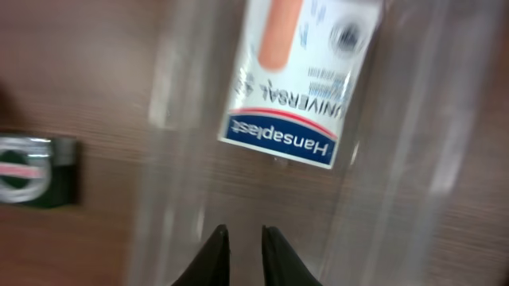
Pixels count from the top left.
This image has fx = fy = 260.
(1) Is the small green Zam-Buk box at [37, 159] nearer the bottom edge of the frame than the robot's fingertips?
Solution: no
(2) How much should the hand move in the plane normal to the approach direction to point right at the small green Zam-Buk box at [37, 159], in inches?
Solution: left: 7.0 in, down: 1.1 in
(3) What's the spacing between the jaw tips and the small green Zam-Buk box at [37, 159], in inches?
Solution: around 8.3 in
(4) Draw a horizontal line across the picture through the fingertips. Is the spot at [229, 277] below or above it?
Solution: below
